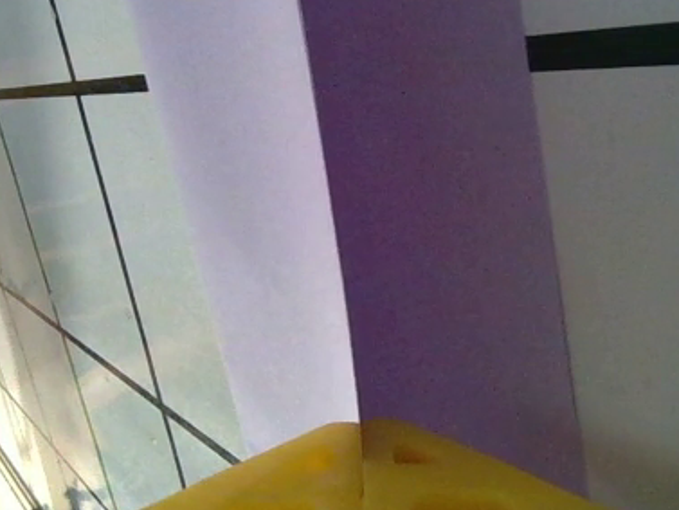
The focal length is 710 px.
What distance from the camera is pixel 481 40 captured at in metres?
0.069

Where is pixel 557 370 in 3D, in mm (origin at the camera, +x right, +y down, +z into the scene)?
(24, 12, 78)

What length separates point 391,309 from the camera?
9.1 centimetres

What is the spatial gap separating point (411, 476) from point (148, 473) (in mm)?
215

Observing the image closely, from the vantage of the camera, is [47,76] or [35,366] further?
[35,366]

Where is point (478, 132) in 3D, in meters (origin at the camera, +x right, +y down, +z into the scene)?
(0.014, -0.013, 0.073)

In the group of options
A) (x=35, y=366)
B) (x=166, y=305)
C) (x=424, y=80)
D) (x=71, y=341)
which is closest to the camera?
(x=424, y=80)

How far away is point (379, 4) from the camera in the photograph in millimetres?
75

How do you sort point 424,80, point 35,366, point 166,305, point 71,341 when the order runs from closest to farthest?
1. point 424,80
2. point 166,305
3. point 71,341
4. point 35,366

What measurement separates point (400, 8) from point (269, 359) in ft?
0.235

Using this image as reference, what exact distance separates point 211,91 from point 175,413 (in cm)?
13.3

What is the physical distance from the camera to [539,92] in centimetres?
7.8

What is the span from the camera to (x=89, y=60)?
179 millimetres

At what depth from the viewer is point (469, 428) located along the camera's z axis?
0.089 m

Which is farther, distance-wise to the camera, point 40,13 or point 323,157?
point 40,13

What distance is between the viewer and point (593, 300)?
0.271 ft

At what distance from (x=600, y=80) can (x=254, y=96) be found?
4.8 centimetres

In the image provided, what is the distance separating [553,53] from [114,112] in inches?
5.15

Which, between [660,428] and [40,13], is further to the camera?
[40,13]

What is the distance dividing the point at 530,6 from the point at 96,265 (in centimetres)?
19.0

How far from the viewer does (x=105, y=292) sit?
0.234m

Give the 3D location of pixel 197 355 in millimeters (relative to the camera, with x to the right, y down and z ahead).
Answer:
(-37, 26, 188)

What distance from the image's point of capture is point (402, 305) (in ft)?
0.294
